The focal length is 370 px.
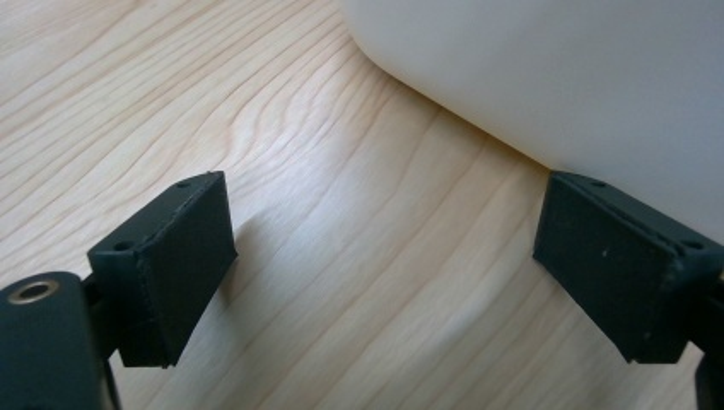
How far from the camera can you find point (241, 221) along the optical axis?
104 millimetres

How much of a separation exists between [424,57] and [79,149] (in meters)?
0.106

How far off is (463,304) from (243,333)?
0.057 metres

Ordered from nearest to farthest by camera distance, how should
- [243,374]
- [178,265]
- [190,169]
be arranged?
[178,265] < [243,374] < [190,169]

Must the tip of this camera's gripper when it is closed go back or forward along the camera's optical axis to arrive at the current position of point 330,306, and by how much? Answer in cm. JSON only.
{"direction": "back", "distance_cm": 1.7}

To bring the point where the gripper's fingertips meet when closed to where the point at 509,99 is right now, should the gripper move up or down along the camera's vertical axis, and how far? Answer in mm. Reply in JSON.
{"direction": "up", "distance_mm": 31}

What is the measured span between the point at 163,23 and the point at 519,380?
160mm

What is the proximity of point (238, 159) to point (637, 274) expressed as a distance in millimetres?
101

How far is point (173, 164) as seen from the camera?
0.110 metres

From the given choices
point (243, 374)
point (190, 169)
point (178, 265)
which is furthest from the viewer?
point (190, 169)

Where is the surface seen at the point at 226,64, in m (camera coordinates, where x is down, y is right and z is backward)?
(-0.048, -0.045, -0.125)

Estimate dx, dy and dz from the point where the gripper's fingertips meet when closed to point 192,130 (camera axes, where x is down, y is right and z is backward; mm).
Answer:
(-30, -63, -2)

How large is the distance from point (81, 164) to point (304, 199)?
69mm

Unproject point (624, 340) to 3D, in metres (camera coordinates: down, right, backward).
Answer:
(0.025, 0.049, -0.068)

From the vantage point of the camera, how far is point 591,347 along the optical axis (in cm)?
9.2

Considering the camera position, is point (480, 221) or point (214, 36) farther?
point (214, 36)

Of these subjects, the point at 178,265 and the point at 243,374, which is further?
the point at 243,374

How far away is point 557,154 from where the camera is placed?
0.088 metres

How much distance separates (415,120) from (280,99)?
4.4 cm

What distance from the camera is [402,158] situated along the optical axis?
0.112m

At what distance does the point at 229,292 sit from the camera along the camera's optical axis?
0.315 feet

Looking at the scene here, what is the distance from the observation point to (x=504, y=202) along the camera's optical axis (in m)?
0.107

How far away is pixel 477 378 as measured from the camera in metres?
0.089

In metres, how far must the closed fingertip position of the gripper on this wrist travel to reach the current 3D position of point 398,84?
0.047

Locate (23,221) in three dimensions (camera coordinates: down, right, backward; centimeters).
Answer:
(0.5, -9.5, -10.3)

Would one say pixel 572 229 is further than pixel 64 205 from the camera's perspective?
No

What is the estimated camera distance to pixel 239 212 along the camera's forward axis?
0.343 feet
